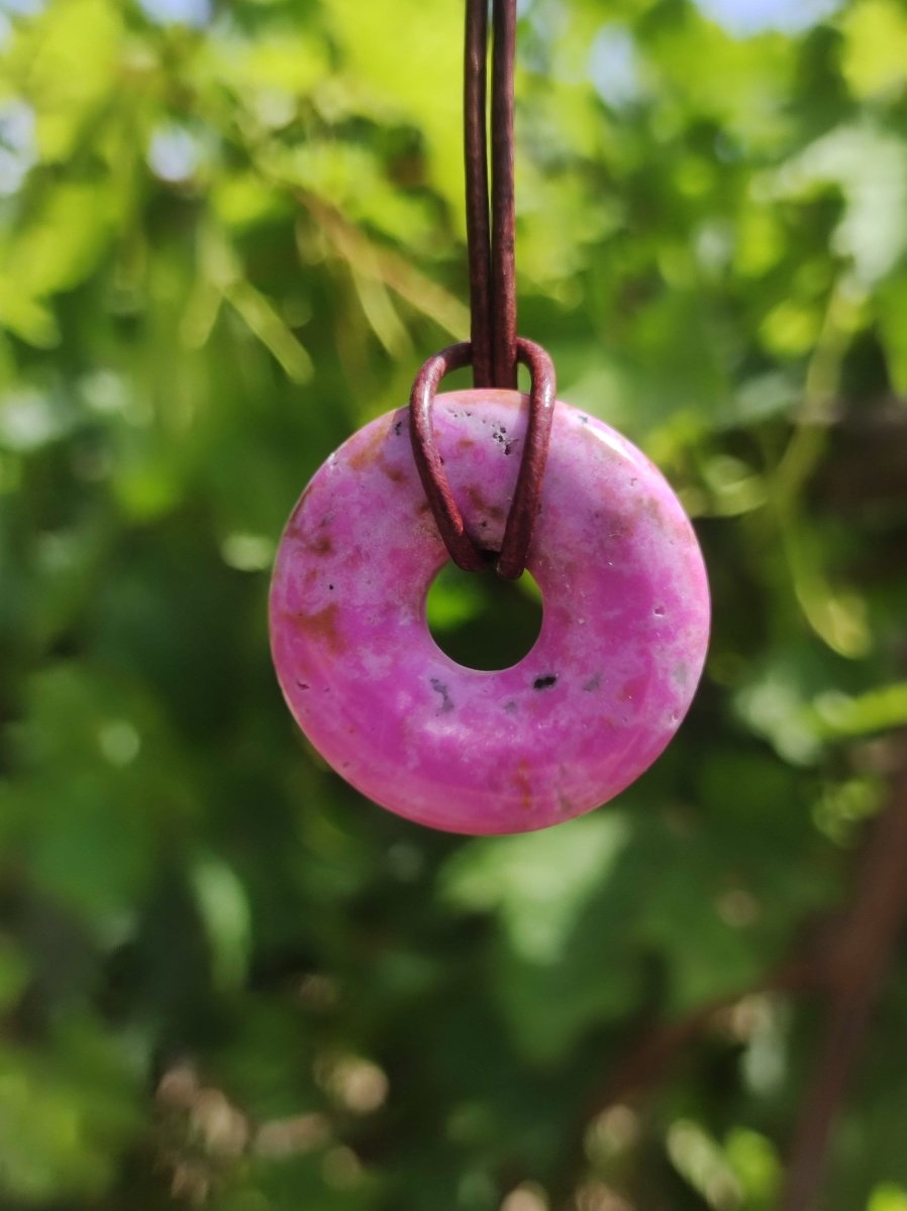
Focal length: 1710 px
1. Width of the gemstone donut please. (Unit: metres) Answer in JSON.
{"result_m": 0.030}
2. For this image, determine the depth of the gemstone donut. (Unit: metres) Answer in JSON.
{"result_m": 0.116}
